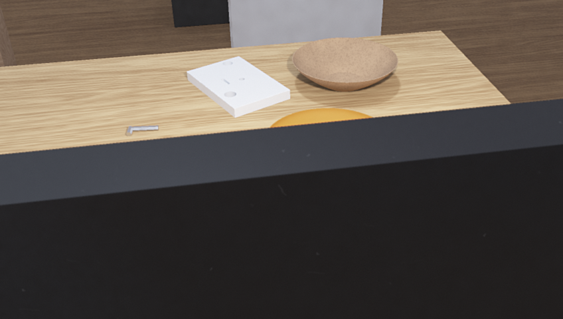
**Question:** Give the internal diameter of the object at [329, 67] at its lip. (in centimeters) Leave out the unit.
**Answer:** 18.0

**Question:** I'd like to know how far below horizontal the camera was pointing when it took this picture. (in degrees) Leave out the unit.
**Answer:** 34

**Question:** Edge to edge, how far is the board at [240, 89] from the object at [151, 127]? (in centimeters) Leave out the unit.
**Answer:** 11.5

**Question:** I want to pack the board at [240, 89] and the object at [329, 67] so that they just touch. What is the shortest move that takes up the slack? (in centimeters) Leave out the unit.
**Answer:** 3.4

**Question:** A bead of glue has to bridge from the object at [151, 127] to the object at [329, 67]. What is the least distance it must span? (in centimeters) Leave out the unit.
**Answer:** 25.1

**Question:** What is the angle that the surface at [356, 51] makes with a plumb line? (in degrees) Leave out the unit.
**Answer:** 50

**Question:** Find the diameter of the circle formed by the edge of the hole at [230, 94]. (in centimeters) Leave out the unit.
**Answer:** 2.1

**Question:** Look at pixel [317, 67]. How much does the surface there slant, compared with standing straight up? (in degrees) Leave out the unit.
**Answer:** 55

